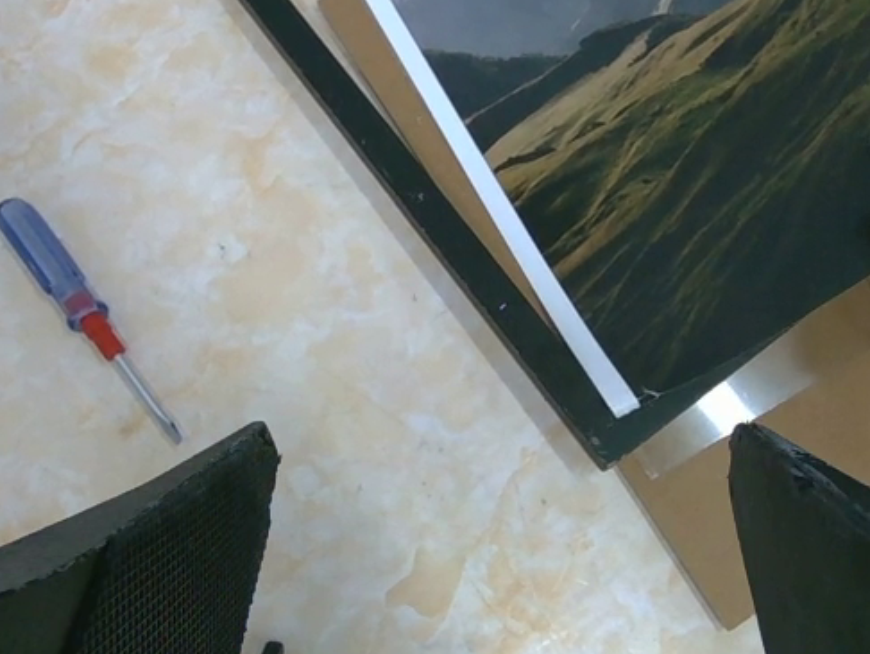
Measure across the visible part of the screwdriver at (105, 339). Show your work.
Physical span: about 15.7 cm
Endpoints: (5, 201), (178, 441)
Span in the image = sqrt((178 - 5)^2 + (441 - 201)^2) = 296 px
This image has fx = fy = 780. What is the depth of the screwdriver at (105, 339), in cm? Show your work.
Depth = focal length * physical span / span in the image = 780 * 15.7 / 296 = 41.4 cm
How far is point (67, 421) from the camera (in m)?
0.390
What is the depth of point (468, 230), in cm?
40.0
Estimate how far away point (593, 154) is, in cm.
42.4
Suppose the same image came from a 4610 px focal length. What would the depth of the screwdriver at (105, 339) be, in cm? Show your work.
Depth = focal length * physical span / span in the image = 4610 * 15.7 / 296 = 244.5 cm
